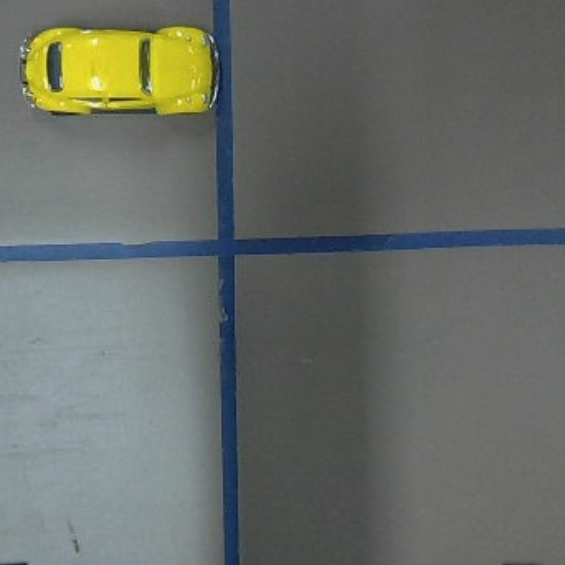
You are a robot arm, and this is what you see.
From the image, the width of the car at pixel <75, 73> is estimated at 4 cm.
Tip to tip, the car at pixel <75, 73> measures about 11 cm.
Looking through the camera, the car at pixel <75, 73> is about 43 cm away.
